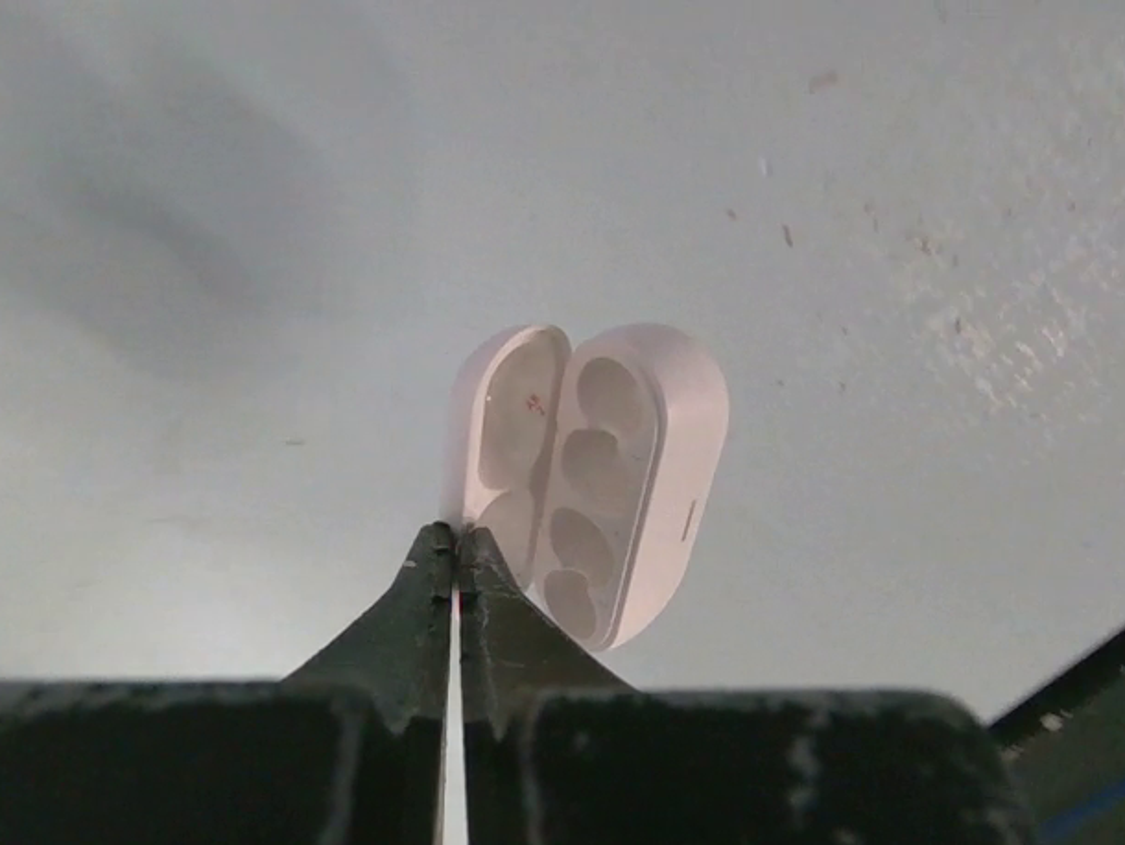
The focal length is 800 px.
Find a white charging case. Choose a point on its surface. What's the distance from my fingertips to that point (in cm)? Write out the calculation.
Where the fingertips would meet: at (460, 546), depth ≈ 14.9 cm
White charging case: at (591, 425), depth ≈ 13.0 cm
Ahead = object depth - fingertip depth = 13.0 - 14.9 = -1.9 cm
Right of the fingertips ≈ 2.2 cm
Down from the fingertips ≈ -2.2 cm
Distance = sqrt(ahead^2 + right^2 + down^2) = sqrt((-1.9)^2 + 2.2^2 + (-2.2)^2) = 3.6 cm
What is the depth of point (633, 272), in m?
0.206
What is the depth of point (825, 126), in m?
0.194
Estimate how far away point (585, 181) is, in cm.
19.4
